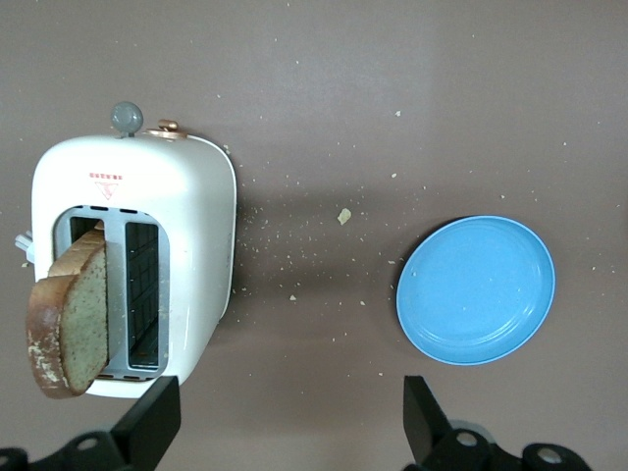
Relative to the toaster, the gripper is on the right.
To line the bread slice up with the gripper, the robot's other arm would have to move it in this image to the right.
Pushing the blue plate @ (478, 284) to the toaster moves it, in depth from the camera, closer
Direction to move the gripper sideways, toward the blue plate @ (478, 284): right.
